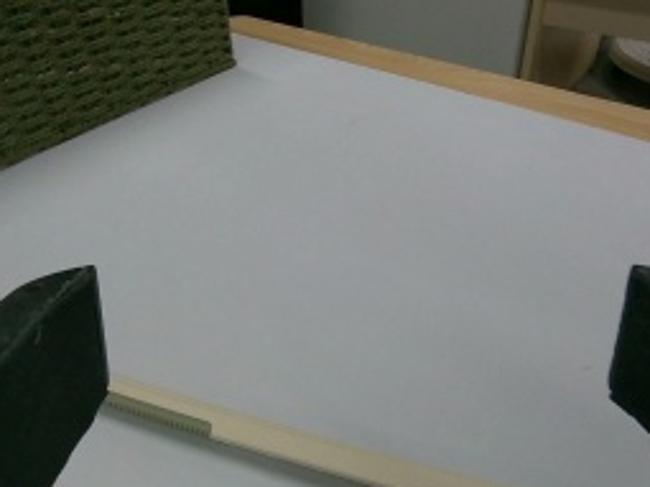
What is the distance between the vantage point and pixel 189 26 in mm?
495

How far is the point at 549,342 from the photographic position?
0.861ft

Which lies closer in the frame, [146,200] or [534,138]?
[146,200]

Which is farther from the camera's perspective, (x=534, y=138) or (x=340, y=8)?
(x=340, y=8)

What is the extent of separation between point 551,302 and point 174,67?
1.244 feet

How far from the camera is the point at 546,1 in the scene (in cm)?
139.3

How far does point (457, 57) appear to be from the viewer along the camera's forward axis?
1.560 m

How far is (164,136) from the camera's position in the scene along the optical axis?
0.444 meters

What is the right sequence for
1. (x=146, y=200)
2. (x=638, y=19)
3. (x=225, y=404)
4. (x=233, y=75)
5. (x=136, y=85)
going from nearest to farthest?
1. (x=225, y=404)
2. (x=146, y=200)
3. (x=136, y=85)
4. (x=233, y=75)
5. (x=638, y=19)

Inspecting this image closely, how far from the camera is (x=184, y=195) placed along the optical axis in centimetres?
37.8

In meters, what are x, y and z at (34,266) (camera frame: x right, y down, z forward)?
(-0.175, 0.014, 0.327)

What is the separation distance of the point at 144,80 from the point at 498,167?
1.001 feet

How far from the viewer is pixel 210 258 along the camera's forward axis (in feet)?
1.063

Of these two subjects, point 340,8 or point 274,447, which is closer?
point 274,447

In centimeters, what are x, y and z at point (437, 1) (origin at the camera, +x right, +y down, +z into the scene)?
(30.0, -65.2, 150.7)

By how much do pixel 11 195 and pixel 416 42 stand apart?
141.6cm

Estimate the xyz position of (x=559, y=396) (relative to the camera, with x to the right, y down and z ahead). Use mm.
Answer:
(101, 66, 240)

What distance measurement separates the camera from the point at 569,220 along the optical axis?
1.094ft

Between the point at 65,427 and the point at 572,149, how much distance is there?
0.392 metres

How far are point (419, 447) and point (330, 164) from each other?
0.740 ft

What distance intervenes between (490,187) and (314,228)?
0.119 meters

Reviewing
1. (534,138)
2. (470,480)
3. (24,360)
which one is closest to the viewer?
(24,360)

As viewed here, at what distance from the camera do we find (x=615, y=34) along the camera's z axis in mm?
1333
